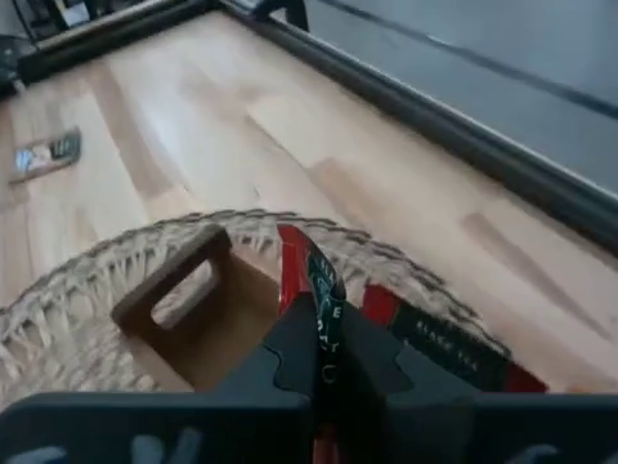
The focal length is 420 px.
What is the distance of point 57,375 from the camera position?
24.1 centimetres

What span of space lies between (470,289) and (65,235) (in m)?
0.311

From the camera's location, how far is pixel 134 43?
603 mm

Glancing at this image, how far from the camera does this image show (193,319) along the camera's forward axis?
0.227 m

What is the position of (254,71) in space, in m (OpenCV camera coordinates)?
(-0.064, -0.186, 0.482)

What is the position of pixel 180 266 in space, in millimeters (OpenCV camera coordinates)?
(-63, 17, 200)

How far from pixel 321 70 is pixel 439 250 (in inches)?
10.51

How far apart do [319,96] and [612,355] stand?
317mm

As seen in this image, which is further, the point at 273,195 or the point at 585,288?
the point at 273,195

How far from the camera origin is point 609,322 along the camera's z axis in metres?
0.227

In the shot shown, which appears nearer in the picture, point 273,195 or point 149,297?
point 149,297

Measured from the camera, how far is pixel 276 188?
0.336 m

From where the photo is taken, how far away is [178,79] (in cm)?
50.1

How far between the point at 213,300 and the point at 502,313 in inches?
6.33

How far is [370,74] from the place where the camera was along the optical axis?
0.409 meters

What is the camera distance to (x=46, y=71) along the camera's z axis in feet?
1.872

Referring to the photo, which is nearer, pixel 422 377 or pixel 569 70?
pixel 422 377

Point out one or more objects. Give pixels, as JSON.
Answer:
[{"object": "red tea sachet", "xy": [303, 279]}]
